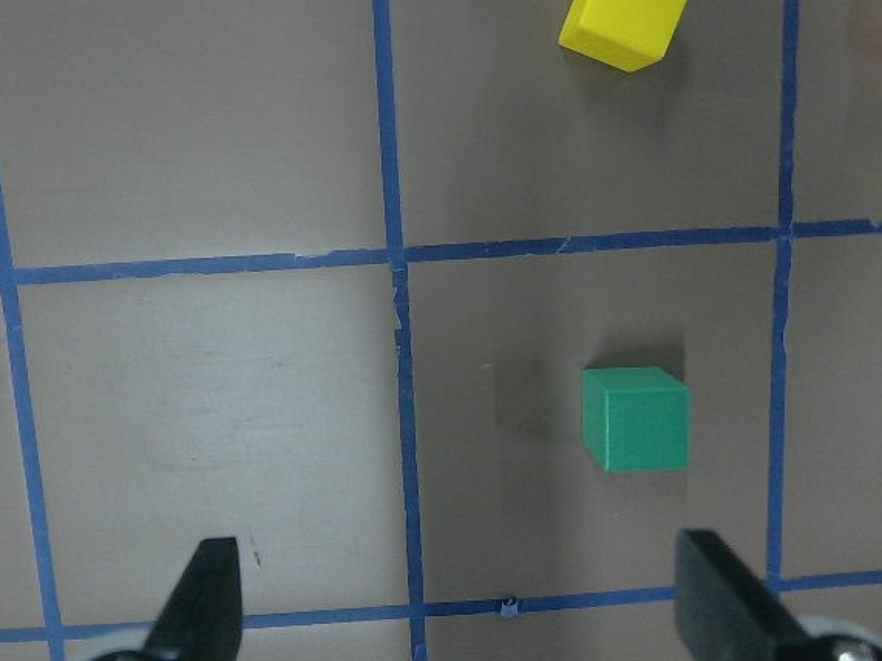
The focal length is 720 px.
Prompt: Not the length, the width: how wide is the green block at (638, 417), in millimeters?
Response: About 62 millimeters across.

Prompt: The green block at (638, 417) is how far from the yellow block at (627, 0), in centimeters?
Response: Roughly 22.8 centimeters in a straight line.

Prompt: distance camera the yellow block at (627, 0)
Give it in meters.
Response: Roughly 0.377 meters.

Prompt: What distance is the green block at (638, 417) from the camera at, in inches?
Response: 16.1 inches, roughly.

